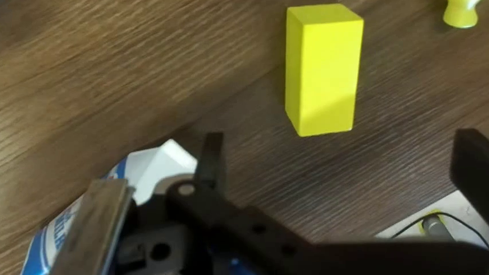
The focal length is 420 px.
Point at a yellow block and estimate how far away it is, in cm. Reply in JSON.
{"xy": [323, 25], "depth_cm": 18.2}
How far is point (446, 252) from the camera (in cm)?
9.1
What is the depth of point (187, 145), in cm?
23.5
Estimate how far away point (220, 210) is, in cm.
10.5
